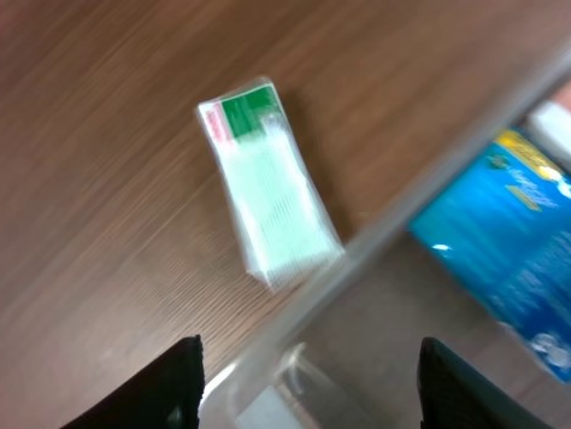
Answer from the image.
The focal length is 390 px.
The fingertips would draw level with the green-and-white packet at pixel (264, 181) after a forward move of 15.8 cm.
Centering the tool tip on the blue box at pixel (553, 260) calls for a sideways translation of 12.4 cm to the right.
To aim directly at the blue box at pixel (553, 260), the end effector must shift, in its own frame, down.
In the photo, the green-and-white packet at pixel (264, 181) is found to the left of the gripper.
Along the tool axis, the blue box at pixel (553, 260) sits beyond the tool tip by 9.9 cm.
